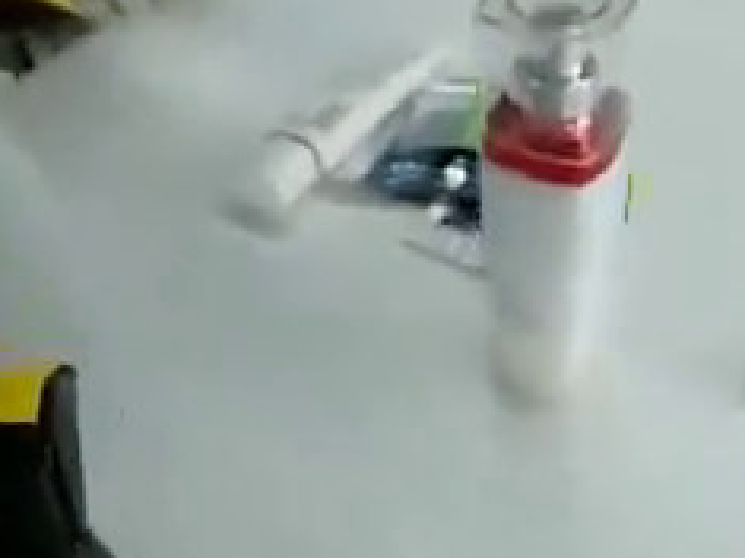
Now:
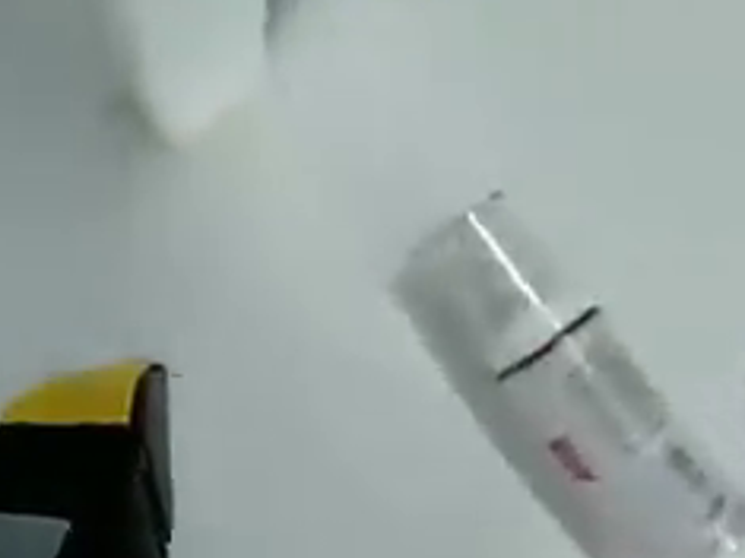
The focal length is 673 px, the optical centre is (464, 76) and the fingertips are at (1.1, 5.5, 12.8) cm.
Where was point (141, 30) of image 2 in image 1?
[578, 317]
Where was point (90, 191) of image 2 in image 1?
[506, 460]
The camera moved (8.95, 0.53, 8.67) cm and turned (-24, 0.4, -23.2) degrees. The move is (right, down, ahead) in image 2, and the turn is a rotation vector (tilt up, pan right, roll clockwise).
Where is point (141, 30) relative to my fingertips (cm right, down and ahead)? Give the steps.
Same point in image 1: (578, 317)
Lens distortion: too large to triangulate
Depth by eye ≈ 13.5 cm
Right of the camera ≈ -7.1 cm
Down from the camera ≈ -1.0 cm
From the fingertips = (right, down, depth) - fingertips = (-7.1, -1.0, 13.5) - (1.1, 5.5, 12.8) = (-8.2, -6.5, 0.7) cm
Between the fingers? no
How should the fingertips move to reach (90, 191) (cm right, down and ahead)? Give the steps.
Same point in image 1: (506, 460)
Lens distortion: too large to triangulate
Depth by eye ≈ 17.3 cm
Right of the camera ≈ -10.9 cm
Down from the camera ≈ 3.4 cm
From the fingertips = (right, down, depth) - fingertips = (-10.9, 3.4, 17.3) - (1.1, 5.5, 12.8) = (-12.0, -2.1, 4.5) cm
Between the fingers? no
